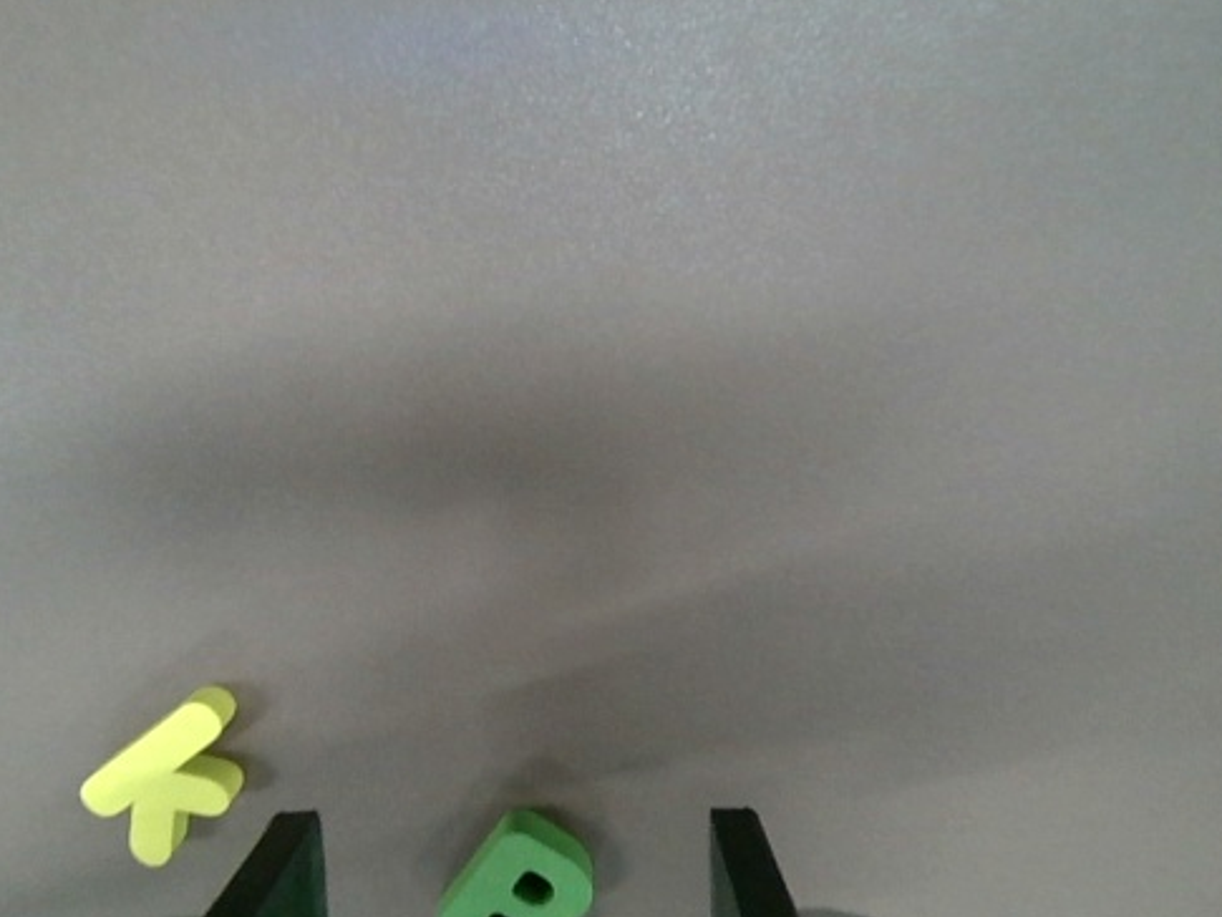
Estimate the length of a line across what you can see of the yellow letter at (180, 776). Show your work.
Real size ≈ 1.9 cm
Opposite edges: (144, 734), (217, 818)
Size in the image = √((217 − 144)² + (818 − 734)²) = 111 px
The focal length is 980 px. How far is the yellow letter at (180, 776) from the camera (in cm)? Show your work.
Depth = focal length × real size / size in the image = 980 × 1.9 / 111 = 16.8 cm
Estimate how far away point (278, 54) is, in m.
0.136
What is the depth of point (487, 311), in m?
0.144
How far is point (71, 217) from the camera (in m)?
0.142
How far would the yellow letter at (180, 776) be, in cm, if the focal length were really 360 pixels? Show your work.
Depth = focal length × real size / size in the image = 360 × 1.9 / 111 = 6.2 cm
